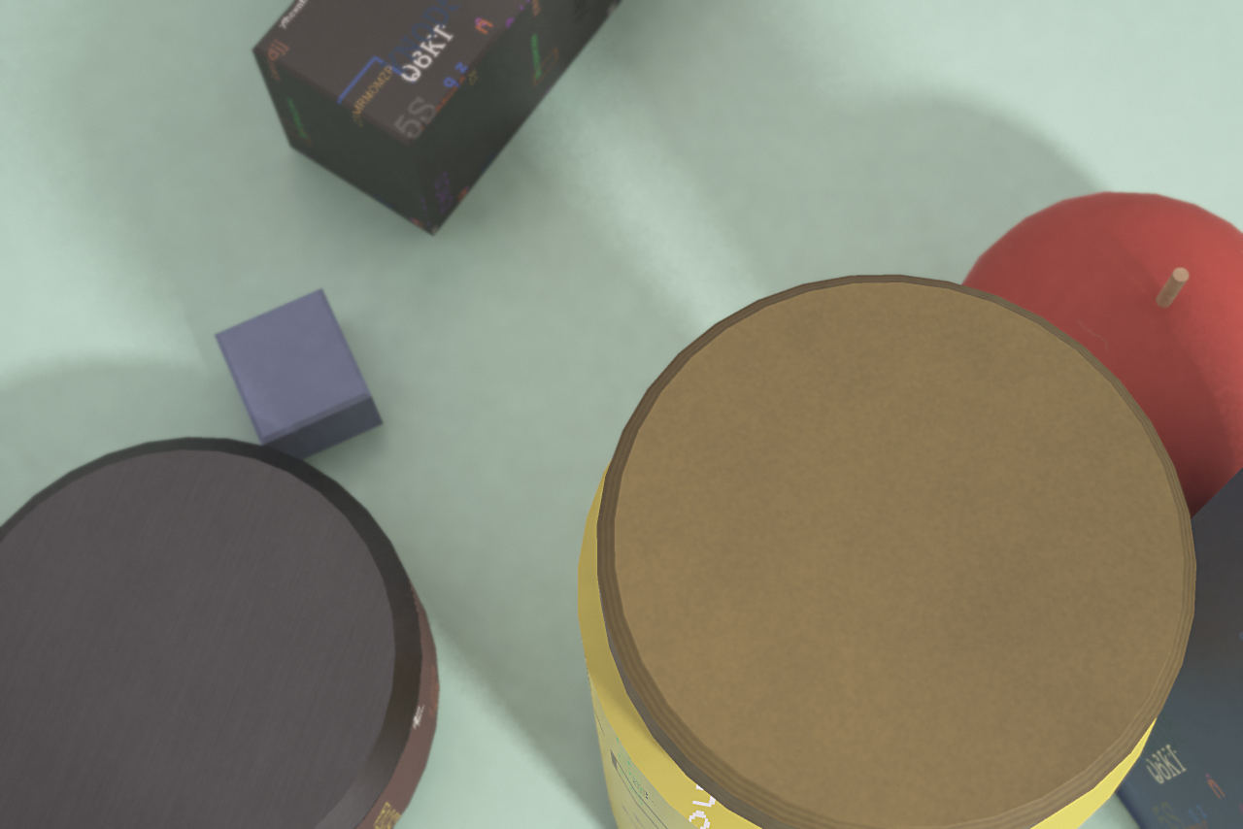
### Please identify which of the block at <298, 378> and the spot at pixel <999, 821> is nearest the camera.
The spot at pixel <999, 821> sits closer.

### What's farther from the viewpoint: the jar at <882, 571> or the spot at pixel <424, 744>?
It's the spot at pixel <424, 744>.

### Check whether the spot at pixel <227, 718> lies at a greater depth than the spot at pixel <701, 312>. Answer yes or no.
No

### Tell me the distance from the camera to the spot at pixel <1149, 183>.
Looks like 36.2 centimeters.

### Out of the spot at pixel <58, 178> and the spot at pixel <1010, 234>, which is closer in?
The spot at pixel <1010, 234> is closer.

